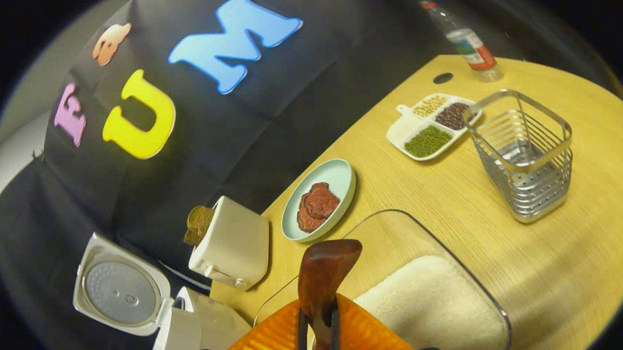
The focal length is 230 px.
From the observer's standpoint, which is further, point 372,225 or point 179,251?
point 179,251

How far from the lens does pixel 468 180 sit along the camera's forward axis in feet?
0.769

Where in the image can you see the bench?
[565, 242]

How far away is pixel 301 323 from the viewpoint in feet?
0.306

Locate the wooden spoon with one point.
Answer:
[323, 277]

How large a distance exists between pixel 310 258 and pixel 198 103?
2.243ft

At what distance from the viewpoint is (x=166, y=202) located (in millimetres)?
732

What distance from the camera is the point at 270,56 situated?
0.549 metres

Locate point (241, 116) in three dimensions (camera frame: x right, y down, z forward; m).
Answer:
(-0.209, -0.204, 0.634)

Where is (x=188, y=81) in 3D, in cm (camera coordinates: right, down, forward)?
(-37.5, -34.4, 56.4)

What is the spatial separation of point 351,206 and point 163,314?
530mm

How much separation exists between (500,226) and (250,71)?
26.70 inches

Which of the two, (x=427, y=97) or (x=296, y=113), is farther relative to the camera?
(x=296, y=113)

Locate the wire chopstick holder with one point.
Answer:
[523, 158]

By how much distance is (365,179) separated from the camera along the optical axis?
16.18 inches

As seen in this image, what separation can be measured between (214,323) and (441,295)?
0.301 m

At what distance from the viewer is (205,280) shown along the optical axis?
0.902 meters

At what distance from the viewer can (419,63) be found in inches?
21.65

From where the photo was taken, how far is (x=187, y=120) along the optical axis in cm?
62.0

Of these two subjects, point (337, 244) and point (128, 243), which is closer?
point (337, 244)
